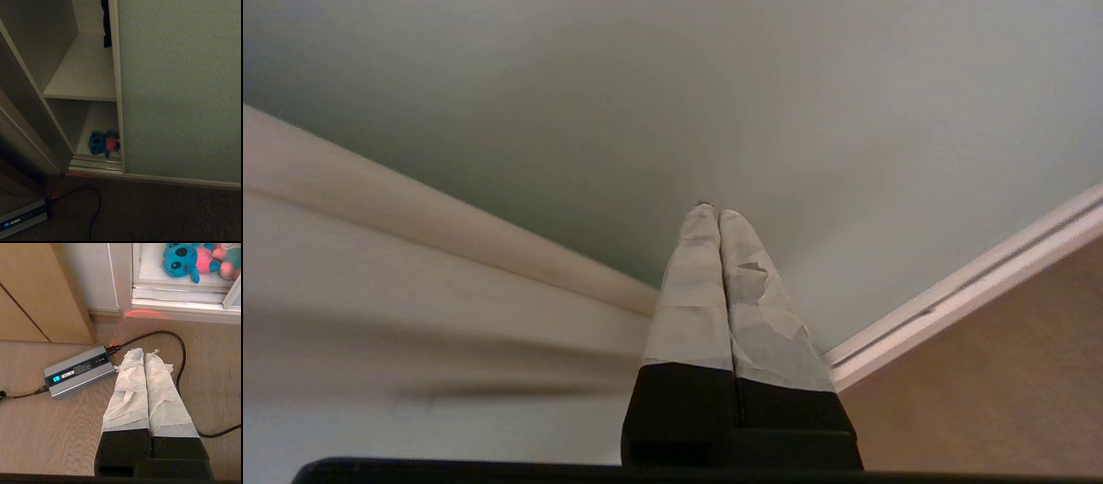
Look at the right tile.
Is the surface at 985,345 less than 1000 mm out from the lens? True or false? True
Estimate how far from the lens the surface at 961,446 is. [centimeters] About 66.2 cm
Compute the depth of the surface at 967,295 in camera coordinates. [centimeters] About 65.6 cm
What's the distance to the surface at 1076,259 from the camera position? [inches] About 27.1 in
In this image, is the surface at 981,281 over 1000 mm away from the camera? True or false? False
